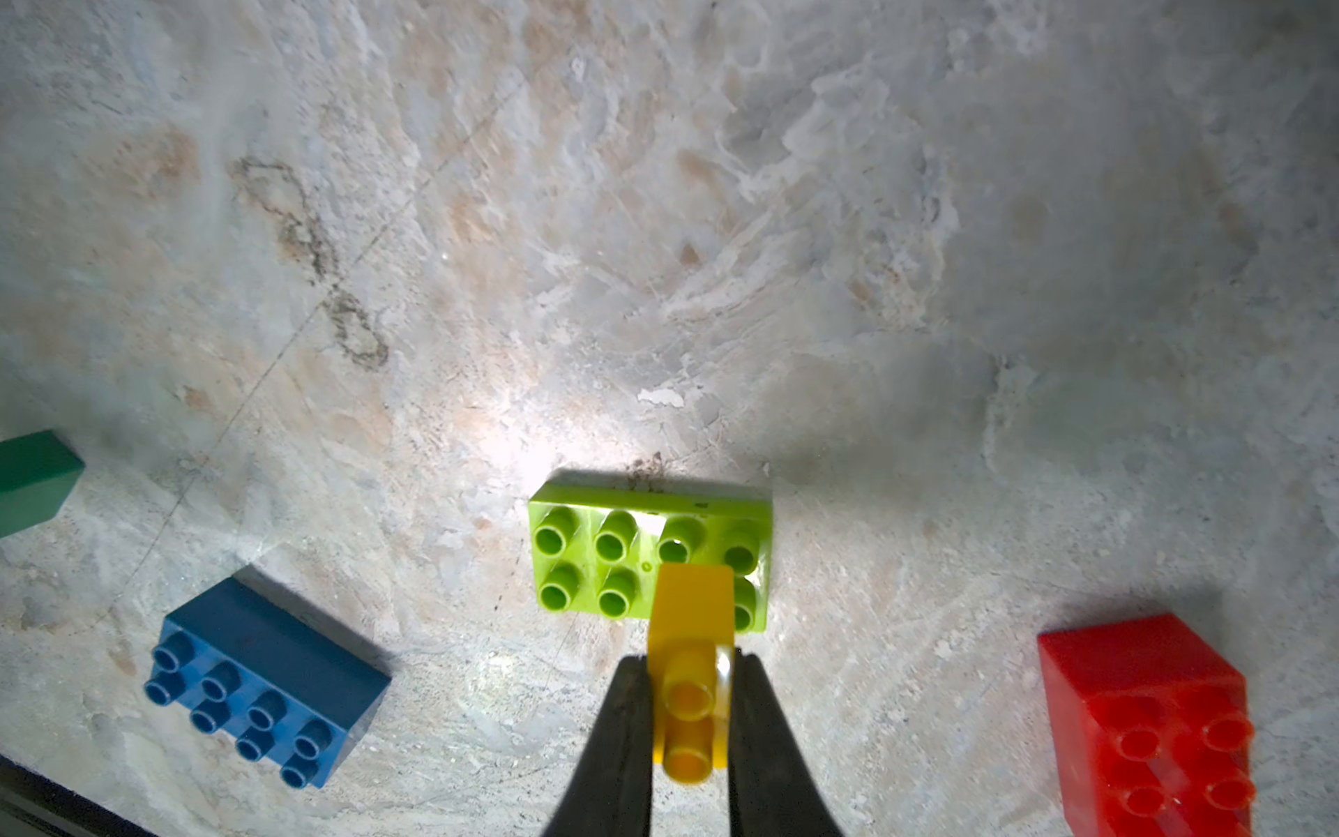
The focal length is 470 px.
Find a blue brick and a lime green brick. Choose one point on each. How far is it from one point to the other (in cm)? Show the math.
Blue brick: pixel (262, 681), depth ≈ 14.2 cm
Lime green brick: pixel (607, 536), depth ≈ 11.9 cm
Gap across the image ≈ 11.7 cm
Depth gap = 14.2 - 11.9 = 2.3 cm
Distance = sqrt(gap across the image^2 + depth gap^2) = sqrt(11.7^2 + 2.3^2) = 11.9 cm
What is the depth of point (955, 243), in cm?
10.0
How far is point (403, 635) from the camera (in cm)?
15.4
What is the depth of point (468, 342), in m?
0.120
